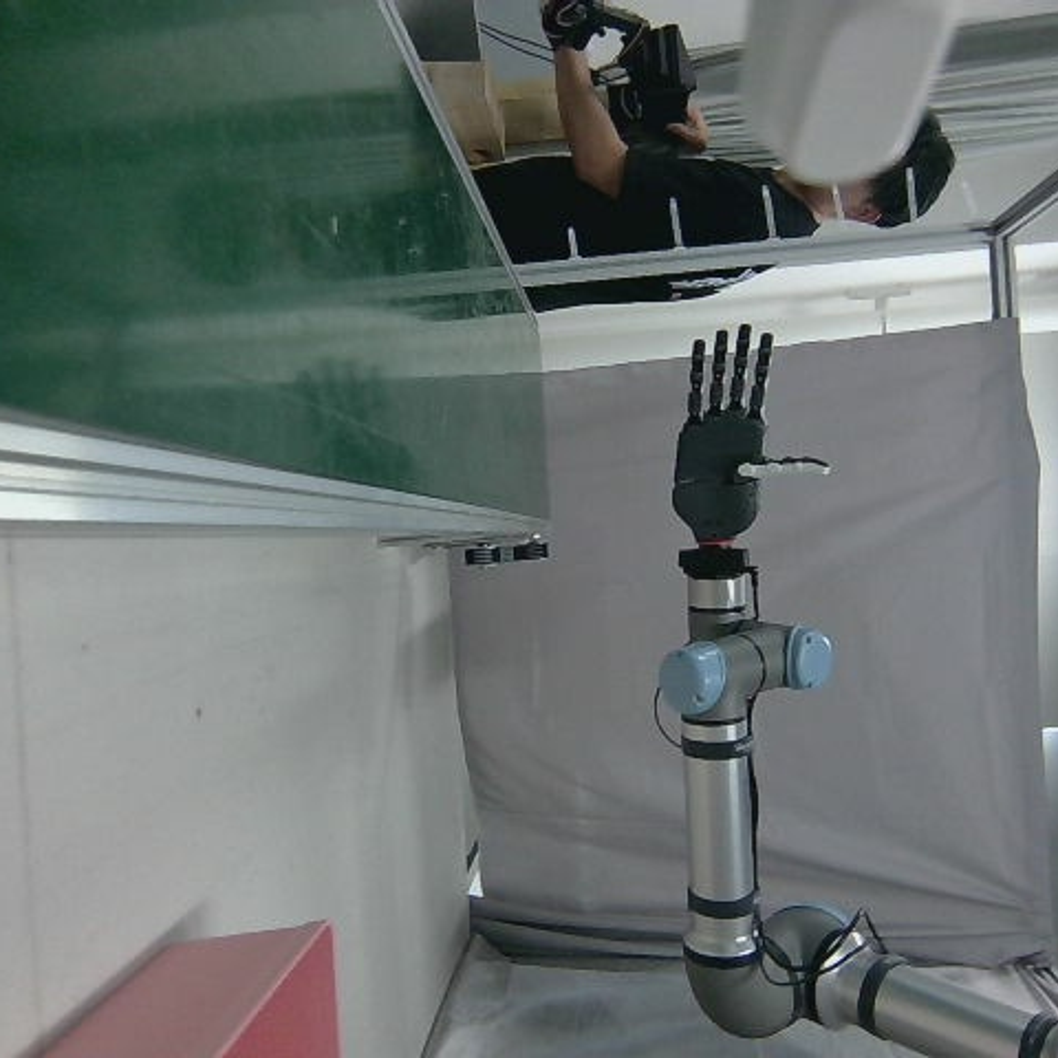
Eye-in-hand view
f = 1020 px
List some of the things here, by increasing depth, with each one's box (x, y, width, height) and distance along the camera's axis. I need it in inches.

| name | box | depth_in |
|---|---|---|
| red box | [46, 921, 293, 137] | 22.0 |
| gray curtain | [452, 322, 599, 643] | 63.7 |

